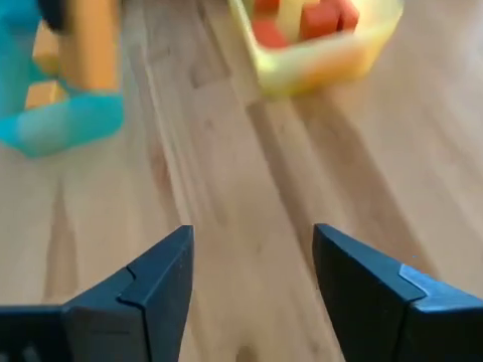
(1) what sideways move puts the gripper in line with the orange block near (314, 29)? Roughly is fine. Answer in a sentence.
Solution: The TCP must translate sideways to align with the orange block near (314, 29), by 0.08 meters right.
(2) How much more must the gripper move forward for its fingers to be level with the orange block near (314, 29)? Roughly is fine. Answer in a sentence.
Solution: The orange block near (314, 29) lies ahead of the gripper tips, along the gripper axis, by 0.26 meters.
